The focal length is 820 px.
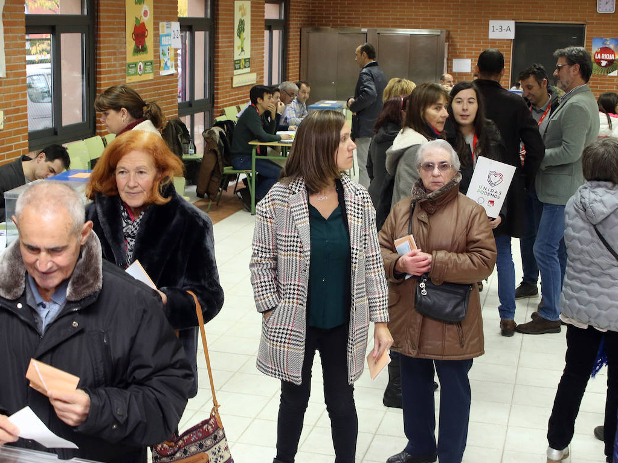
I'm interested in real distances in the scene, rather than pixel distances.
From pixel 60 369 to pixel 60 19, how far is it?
666 cm

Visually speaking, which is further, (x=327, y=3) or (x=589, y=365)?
(x=327, y=3)

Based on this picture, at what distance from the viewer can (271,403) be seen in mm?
4476

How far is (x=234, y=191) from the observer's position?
9908mm

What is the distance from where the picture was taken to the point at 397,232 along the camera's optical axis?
3582 mm

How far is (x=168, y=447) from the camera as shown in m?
2.62

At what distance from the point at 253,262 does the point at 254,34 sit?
10061 millimetres

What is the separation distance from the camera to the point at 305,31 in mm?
15032

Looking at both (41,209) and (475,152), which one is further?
(475,152)

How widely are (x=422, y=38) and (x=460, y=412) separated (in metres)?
11.9

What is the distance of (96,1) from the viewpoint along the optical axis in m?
8.43

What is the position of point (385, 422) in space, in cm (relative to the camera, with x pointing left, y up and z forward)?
(-40, -99, 428)

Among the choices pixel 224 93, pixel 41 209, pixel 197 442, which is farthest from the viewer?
pixel 224 93

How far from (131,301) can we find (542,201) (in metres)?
4.08

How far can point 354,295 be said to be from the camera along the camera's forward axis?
3180mm

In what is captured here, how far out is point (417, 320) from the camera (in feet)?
11.3

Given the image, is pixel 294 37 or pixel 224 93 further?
pixel 294 37

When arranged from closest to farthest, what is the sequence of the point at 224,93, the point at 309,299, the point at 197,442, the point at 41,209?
the point at 41,209
the point at 197,442
the point at 309,299
the point at 224,93

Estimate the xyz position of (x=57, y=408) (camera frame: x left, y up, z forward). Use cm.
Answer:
(60, -42, 191)

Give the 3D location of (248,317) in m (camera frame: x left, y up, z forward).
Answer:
(0.44, -0.62, 5.87)

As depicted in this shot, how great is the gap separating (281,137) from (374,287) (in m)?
6.39

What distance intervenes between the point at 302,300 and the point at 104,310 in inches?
47.7

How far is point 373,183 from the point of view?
5.02m
